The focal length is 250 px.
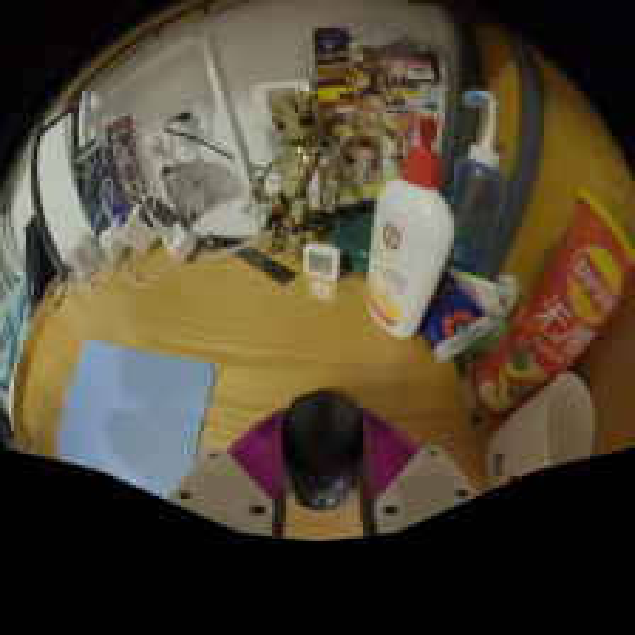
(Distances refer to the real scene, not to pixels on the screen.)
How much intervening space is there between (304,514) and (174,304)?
28.5cm

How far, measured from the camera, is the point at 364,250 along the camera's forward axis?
292mm

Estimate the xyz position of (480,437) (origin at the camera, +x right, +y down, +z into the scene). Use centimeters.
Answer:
(15.1, 11.3, 17.2)

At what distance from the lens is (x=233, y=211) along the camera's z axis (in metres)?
0.398

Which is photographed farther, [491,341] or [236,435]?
[491,341]

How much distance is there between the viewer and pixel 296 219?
0.301 meters

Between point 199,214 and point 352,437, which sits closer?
point 352,437

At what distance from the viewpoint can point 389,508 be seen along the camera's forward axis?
0.066 m

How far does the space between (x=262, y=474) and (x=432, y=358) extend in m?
0.200

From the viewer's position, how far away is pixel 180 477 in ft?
0.510

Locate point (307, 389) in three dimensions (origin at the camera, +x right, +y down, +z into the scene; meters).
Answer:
(-0.009, 0.065, 0.215)

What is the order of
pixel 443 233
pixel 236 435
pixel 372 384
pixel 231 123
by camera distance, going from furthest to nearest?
pixel 231 123, pixel 372 384, pixel 236 435, pixel 443 233

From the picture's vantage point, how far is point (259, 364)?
9.16 inches

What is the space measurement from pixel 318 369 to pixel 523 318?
0.185m

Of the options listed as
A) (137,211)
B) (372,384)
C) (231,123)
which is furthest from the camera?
(137,211)

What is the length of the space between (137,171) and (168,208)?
219mm

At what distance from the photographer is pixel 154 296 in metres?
0.303

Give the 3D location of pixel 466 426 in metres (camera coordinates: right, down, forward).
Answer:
(0.136, 0.101, 0.181)

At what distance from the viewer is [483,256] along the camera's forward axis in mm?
271

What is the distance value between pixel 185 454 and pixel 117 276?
37.2cm

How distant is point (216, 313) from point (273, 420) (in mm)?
179

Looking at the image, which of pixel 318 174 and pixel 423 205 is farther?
pixel 318 174

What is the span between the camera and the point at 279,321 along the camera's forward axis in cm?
26.6
